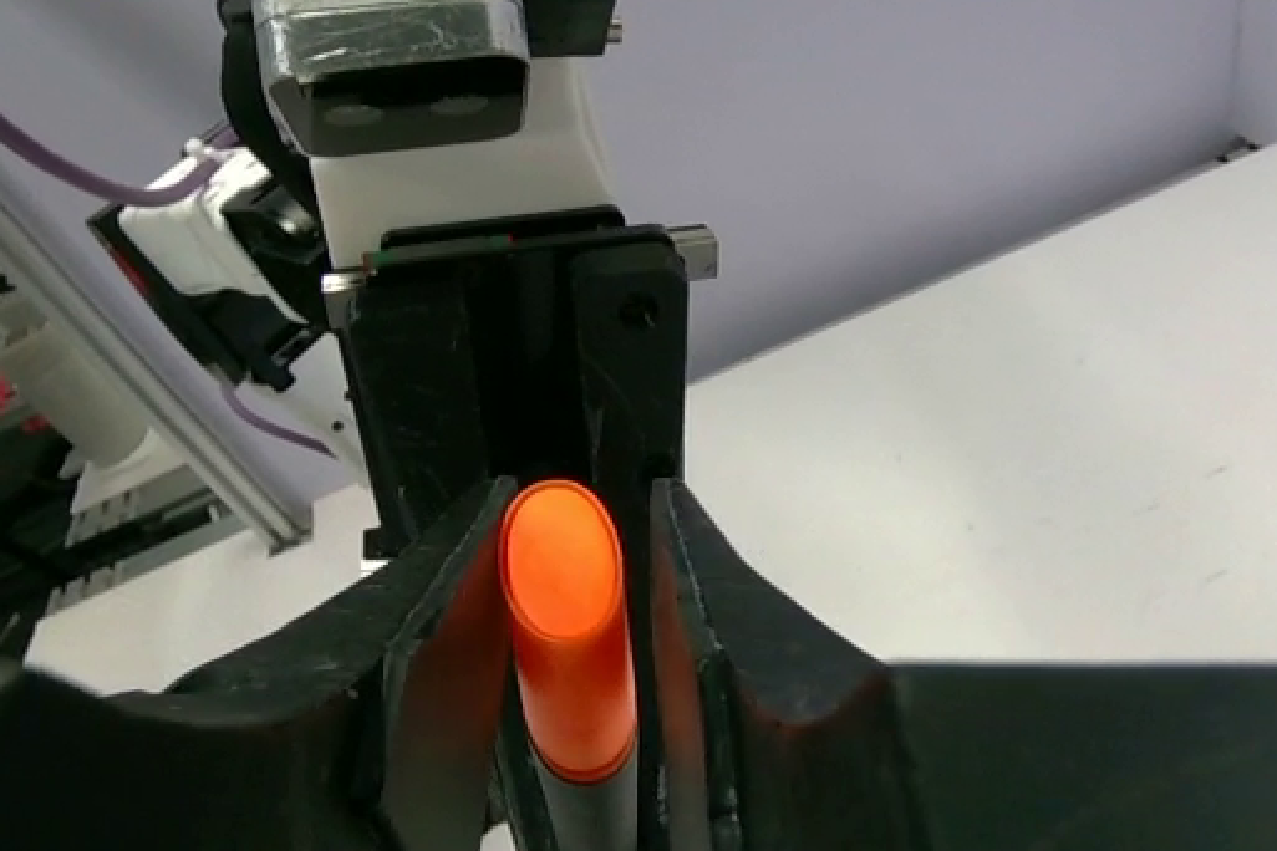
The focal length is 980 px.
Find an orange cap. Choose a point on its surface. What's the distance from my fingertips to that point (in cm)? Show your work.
Where the fingertips would meet: pixel (581, 499), depth ≈ 14.9 cm
Orange cap: pixel (561, 566), depth ≈ 12.3 cm
Ahead = object depth − fingertip depth = 12.3 − 14.9 = -2.6 cm
Right of the fingertips ≈ -0.1 cm
Down from the fingertips ≈ 0.5 cm
Distance = √(ahead² + right² + down²) = √((-2.6)² + (-0.1)² + 0.5²) = 2.6 cm
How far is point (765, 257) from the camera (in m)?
0.923
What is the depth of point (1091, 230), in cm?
89.9
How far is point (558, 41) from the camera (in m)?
0.178
